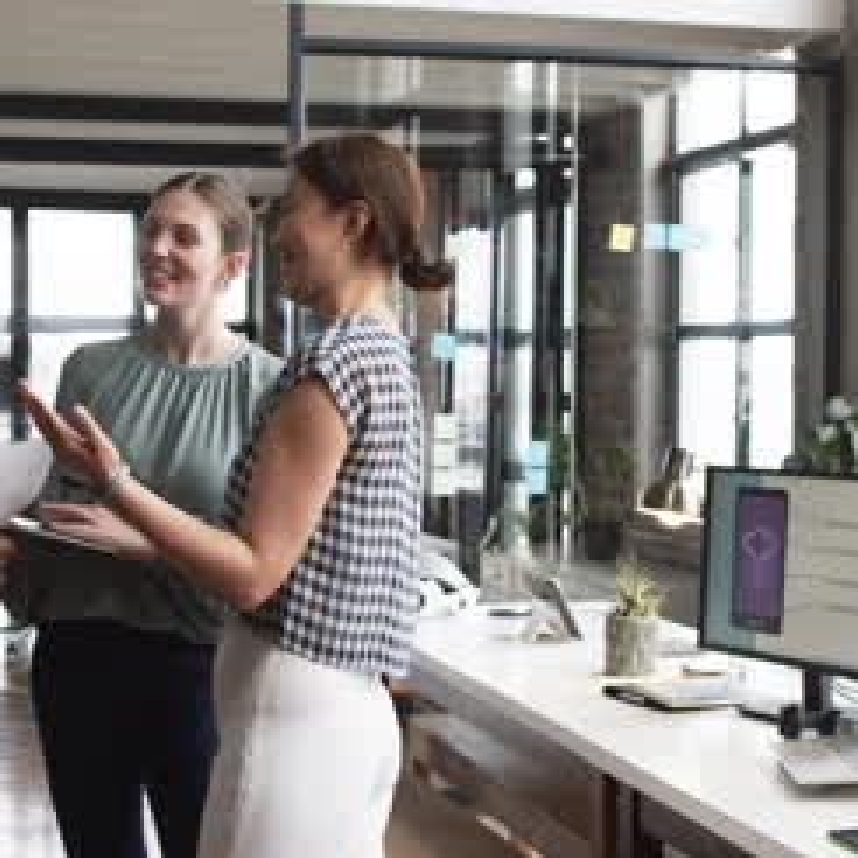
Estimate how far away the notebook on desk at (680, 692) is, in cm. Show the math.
Edges: (605, 694), (741, 692)
Real size ≈ 25.7 cm
Size in pixels = √((741 − 605)² + (694 − 692)²) = 136 px
Focal length ≈ 1760 px
Depth = focal length × real size / size in pixels = 1760 × 25.7 / 136 = 332.6 cm
